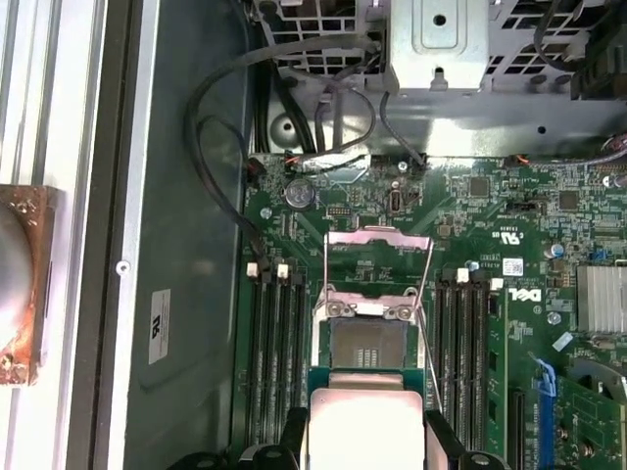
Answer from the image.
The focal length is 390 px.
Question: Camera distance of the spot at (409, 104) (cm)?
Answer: 28.9cm

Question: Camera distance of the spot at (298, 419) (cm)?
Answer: 14.8cm

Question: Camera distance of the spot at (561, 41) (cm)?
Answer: 23.5cm

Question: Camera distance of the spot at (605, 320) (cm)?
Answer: 23.9cm

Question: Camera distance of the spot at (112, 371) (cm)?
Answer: 12.4cm

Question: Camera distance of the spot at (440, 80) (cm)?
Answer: 19.2cm

